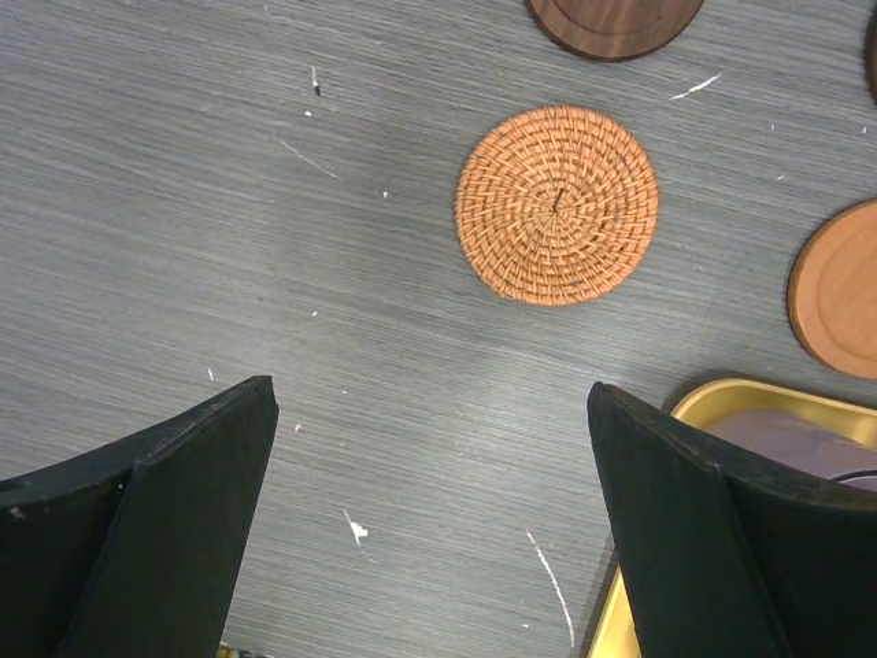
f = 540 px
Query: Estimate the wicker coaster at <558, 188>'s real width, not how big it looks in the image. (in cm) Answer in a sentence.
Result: That'd be about 10 cm.
